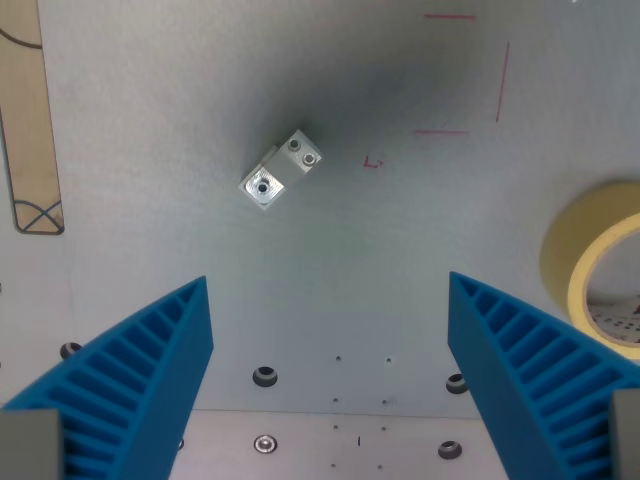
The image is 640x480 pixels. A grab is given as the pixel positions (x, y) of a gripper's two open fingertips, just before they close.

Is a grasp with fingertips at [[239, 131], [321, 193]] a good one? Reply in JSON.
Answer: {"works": true}

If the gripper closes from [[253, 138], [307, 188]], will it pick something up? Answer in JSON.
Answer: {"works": true}

